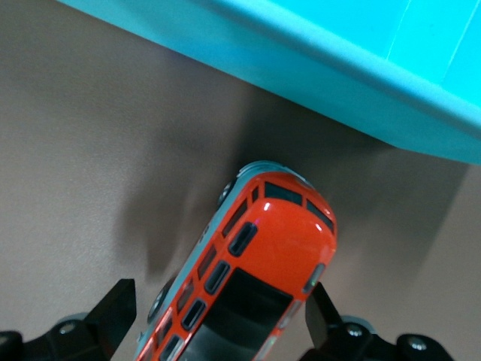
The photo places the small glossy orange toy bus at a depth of four inches.
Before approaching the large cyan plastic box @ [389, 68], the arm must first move two inches to the right and four inches up.
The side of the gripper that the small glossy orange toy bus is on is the right.
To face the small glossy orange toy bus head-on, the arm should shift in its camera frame up.
